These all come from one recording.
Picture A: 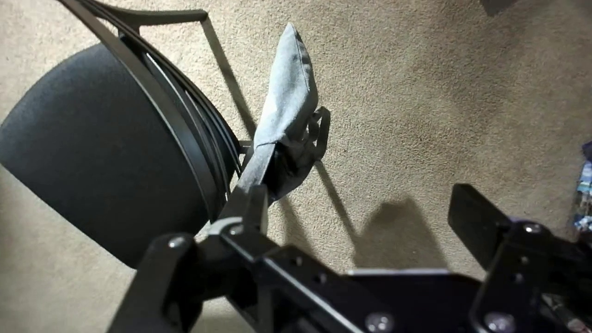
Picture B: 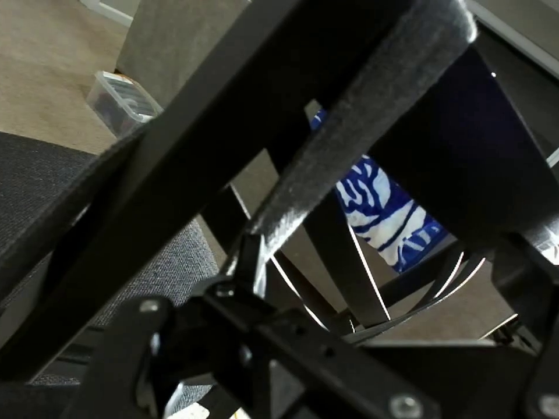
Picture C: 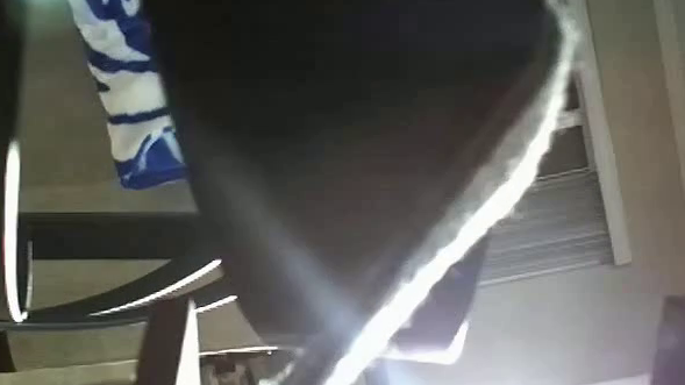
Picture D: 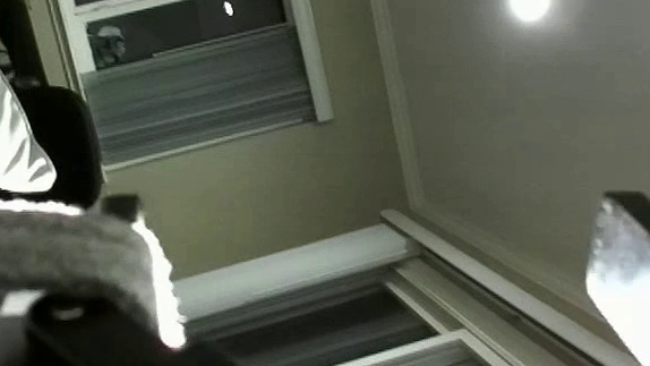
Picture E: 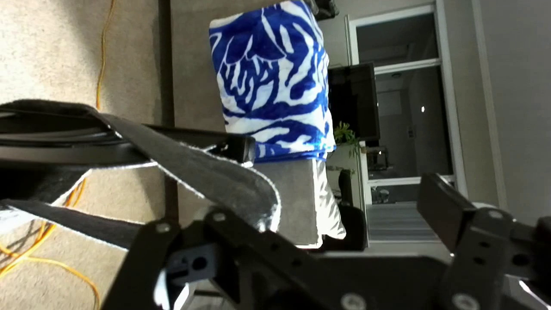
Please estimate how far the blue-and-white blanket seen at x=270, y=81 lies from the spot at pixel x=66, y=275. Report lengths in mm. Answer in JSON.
{"value_mm": 960}
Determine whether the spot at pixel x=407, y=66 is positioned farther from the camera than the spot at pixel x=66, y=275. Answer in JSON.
{"value": true}
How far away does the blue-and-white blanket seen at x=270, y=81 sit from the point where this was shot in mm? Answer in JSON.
{"value_mm": 1176}
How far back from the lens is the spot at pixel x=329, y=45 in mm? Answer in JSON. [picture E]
{"value_mm": 4296}
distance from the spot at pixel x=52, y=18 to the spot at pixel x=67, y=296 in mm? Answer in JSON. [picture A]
{"value_mm": 1127}
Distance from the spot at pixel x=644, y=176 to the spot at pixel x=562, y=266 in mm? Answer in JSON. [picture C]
{"value_mm": 583}
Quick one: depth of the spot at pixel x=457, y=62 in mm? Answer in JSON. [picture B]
{"value_mm": 134}
